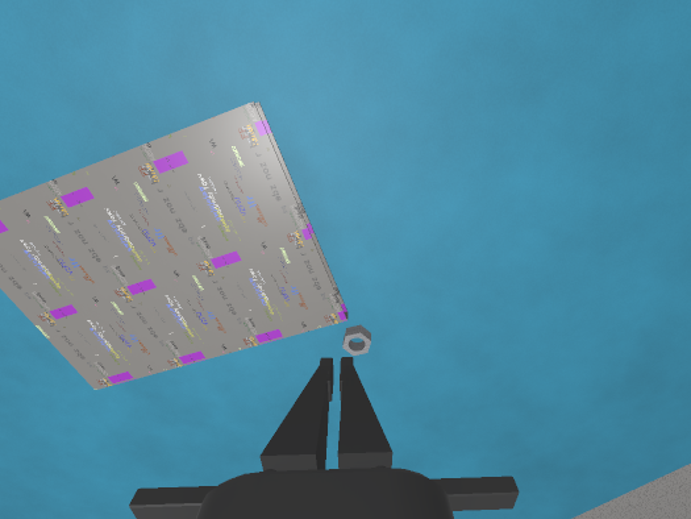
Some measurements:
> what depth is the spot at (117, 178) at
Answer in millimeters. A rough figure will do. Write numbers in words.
One hundred sixty-nine millimetres
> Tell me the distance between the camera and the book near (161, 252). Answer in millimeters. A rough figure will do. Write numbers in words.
One hundred eighty-four millimetres
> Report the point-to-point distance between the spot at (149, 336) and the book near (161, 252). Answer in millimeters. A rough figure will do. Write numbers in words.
Sixty millimetres
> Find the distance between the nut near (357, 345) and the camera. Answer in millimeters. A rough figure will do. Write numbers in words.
Two hundred nine millimetres
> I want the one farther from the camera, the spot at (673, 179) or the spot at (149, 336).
The spot at (149, 336)
